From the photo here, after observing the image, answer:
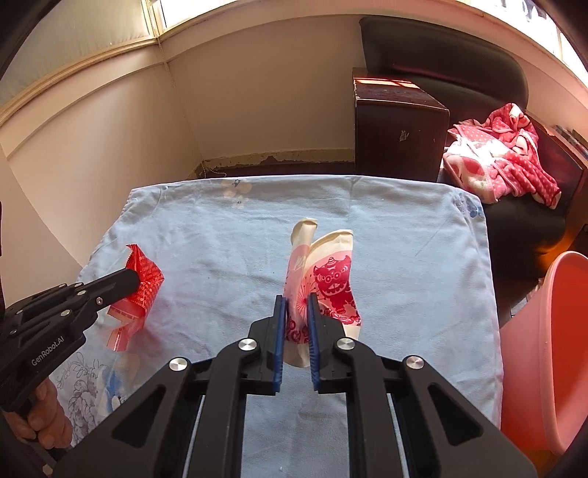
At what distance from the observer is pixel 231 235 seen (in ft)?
0.802

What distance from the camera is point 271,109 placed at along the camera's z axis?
3.357ft

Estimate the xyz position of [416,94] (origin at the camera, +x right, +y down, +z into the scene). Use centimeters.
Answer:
(26.3, -32.1, 36.1)

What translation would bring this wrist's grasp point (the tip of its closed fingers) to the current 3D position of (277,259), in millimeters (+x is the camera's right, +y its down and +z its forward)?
(-17, -20, 85)

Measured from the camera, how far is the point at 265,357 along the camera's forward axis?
75mm

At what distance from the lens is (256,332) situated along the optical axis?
0.090m

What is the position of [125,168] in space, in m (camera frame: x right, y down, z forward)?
(-0.769, -0.335, 0.778)

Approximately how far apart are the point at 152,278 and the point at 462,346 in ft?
0.822

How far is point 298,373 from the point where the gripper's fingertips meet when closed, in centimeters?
6.0

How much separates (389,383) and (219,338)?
5.79 inches

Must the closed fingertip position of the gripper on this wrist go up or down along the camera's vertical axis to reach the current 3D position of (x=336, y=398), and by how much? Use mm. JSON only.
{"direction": "down", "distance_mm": 70}

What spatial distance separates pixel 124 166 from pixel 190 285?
37.61 inches

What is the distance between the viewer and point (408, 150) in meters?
0.368

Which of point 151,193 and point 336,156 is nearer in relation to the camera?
point 151,193

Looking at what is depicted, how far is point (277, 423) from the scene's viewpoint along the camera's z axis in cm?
11.9

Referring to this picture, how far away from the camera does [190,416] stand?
52 mm

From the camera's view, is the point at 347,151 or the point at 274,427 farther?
the point at 347,151

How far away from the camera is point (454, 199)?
0.211 meters

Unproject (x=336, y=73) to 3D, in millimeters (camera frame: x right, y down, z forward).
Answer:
(192, -776, 818)

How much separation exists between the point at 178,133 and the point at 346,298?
52.39 inches

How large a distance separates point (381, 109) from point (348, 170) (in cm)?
83.5

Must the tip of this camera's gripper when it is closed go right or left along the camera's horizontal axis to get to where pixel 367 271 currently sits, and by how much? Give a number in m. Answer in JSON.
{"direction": "right", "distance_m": 0.062}

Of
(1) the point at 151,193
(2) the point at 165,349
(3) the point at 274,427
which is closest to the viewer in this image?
(3) the point at 274,427

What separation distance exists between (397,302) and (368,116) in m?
0.331

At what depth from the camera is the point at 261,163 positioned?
1.299 meters

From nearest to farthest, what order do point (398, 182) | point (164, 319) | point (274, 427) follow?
point (274, 427), point (164, 319), point (398, 182)

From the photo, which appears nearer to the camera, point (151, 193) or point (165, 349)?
point (165, 349)
